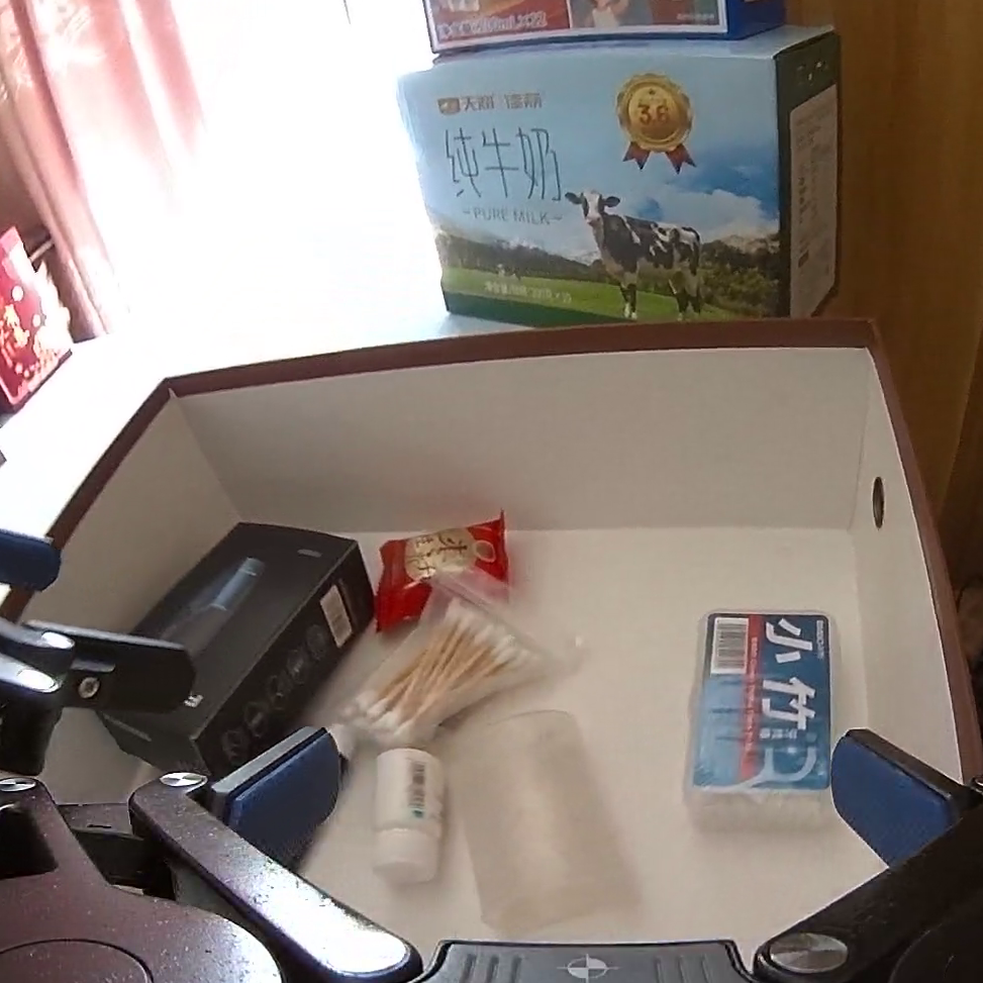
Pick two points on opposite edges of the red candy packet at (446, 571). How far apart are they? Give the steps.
Physical size ≈ 6.5 cm
Endpoints: (378, 587), (507, 557)
Apparent size = √((507 - 378)² + (587 - 557)²) = 132 px
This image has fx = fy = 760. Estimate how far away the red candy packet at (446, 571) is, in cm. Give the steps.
Distance = focal length × physical size / apparent size = 760 × 6.5 / 132 = 37.4 cm
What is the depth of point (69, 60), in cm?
106.5
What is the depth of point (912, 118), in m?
0.487
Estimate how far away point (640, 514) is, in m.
0.369
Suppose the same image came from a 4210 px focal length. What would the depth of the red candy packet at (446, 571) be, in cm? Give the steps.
Distance = focal length × physical size / apparent size = 4210 × 6.5 / 132 = 207.3 cm
